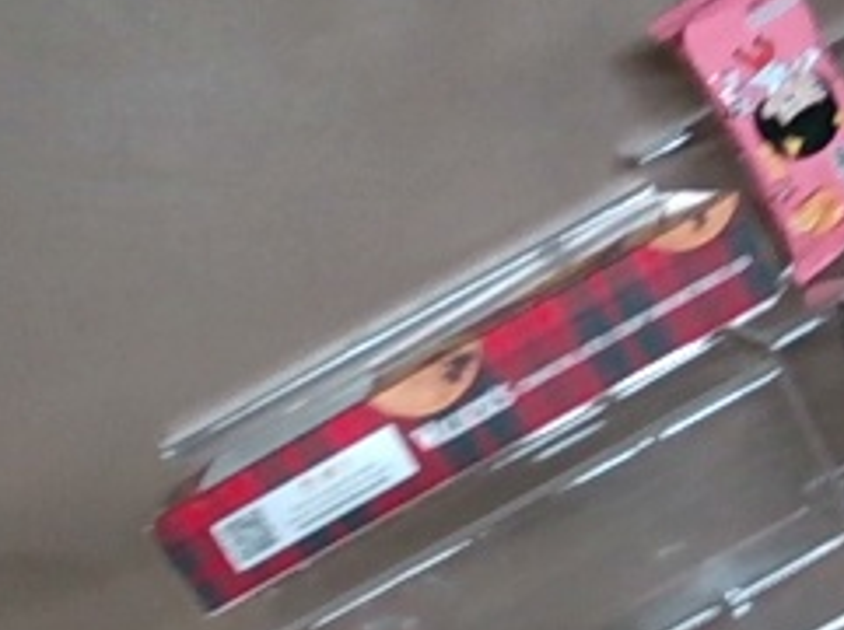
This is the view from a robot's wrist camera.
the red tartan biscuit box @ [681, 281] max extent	23.9 cm.
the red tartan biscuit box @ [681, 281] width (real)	4.1 cm.
